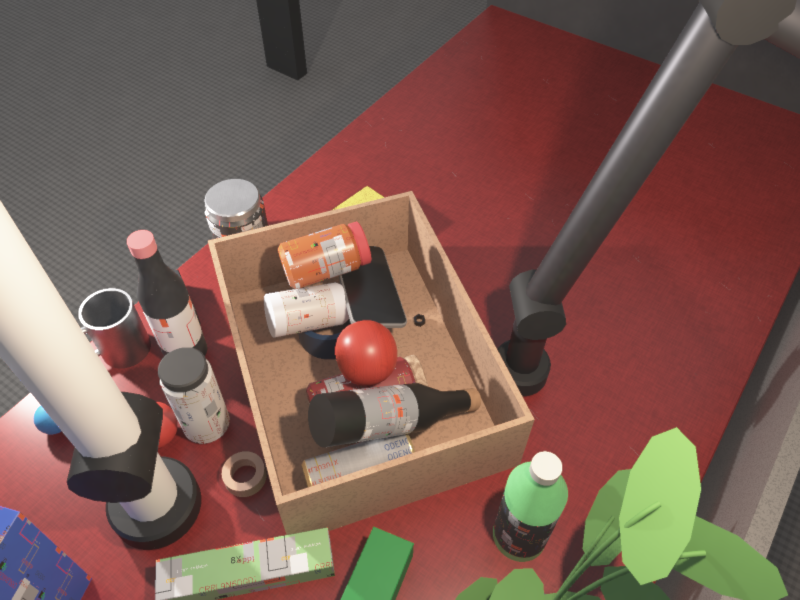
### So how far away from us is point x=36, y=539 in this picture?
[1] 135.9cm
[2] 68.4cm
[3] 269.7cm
2

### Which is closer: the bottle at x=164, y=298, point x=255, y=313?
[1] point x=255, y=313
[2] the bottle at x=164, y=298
2

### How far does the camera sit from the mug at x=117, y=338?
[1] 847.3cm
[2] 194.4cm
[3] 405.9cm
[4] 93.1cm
4

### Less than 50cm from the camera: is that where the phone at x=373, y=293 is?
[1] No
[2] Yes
1

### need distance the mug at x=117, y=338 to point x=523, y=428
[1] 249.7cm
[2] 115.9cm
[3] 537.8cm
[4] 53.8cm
4

